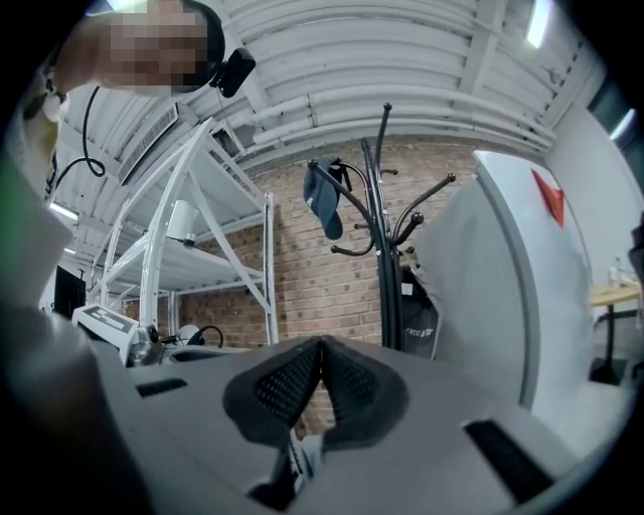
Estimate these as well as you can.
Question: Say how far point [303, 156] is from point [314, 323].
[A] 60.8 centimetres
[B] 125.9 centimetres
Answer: [B] 125.9 centimetres

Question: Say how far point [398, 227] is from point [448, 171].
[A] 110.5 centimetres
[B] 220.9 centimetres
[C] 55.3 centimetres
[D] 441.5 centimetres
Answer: [A] 110.5 centimetres

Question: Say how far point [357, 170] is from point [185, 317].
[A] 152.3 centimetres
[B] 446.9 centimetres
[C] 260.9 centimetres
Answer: [A] 152.3 centimetres

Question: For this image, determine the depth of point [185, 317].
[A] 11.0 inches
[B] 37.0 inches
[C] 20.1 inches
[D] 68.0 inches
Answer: [B] 37.0 inches

